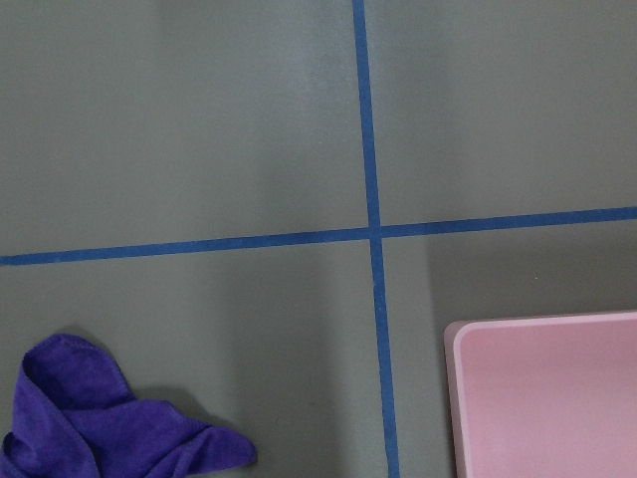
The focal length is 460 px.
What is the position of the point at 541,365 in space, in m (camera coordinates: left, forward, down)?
(-0.176, 0.365, 0.102)

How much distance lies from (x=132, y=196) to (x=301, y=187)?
0.507ft

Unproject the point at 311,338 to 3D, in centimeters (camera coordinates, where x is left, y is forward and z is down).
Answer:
(0.7, 39.0, 8.5)

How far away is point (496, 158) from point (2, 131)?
456 mm

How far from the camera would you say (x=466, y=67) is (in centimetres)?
39.4

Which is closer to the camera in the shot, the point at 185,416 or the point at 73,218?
the point at 185,416

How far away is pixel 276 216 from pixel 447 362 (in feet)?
0.606

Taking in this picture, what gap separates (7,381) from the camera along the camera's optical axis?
42.2cm

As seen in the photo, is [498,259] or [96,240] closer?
[498,259]

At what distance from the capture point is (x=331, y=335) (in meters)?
0.388

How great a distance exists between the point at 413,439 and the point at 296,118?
11.38 inches

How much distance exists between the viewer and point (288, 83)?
16.18 inches

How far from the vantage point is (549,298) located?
1.218ft

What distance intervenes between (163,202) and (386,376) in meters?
0.247

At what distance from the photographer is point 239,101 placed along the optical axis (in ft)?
1.361

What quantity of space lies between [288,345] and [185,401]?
10.3 cm

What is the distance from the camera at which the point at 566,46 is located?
38.6 centimetres

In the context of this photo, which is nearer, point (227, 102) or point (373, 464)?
point (373, 464)

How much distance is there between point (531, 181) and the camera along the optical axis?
0.380 m

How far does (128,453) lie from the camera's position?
386 millimetres

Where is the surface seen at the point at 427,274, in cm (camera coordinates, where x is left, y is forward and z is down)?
(-9.0, 38.4, 3.1)
